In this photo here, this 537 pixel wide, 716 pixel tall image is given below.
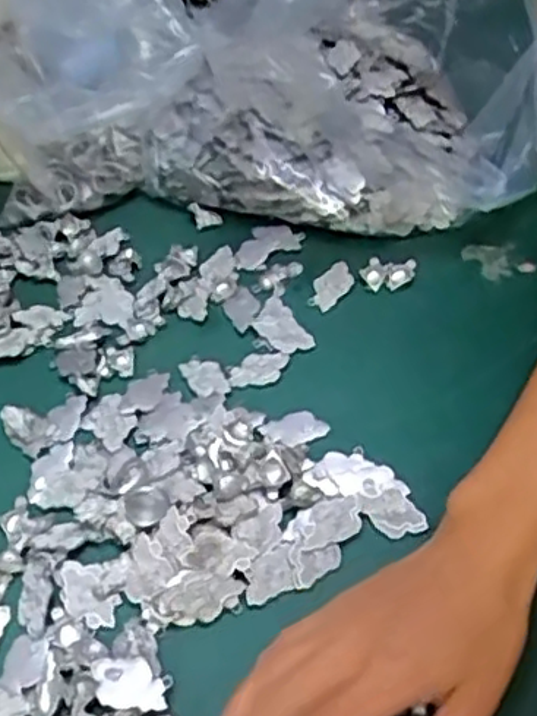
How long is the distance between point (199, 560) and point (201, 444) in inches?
2.76

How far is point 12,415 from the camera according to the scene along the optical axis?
0.491 metres

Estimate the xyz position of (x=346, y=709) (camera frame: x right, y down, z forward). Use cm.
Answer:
(3.1, 13.9, 34.0)

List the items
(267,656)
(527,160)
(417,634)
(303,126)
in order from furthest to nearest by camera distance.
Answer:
1. (303,126)
2. (527,160)
3. (267,656)
4. (417,634)

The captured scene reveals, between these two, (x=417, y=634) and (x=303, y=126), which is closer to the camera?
(x=417, y=634)

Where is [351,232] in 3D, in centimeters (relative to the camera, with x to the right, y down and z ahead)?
(5.6, -8.5, 55.9)

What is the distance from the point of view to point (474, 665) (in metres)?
0.345

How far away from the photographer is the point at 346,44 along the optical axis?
0.586 metres

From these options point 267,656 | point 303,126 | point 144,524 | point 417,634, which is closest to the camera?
point 417,634

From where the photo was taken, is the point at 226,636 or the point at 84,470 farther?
the point at 84,470

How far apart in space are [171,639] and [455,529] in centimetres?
14.5

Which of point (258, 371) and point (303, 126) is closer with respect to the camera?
point (258, 371)

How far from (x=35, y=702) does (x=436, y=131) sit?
17.22 inches

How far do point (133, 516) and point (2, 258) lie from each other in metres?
0.244

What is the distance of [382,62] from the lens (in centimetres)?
59.8

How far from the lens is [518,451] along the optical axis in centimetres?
38.6

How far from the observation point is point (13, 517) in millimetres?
457

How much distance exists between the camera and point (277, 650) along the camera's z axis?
1.247ft

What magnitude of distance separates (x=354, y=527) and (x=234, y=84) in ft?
1.049

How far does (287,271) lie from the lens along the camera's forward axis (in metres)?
0.548

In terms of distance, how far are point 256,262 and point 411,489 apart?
0.194 metres

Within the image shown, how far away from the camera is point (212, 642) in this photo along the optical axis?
40.5 centimetres

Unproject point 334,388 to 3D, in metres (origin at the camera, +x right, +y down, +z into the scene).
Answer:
(0.039, 0.018, 0.490)
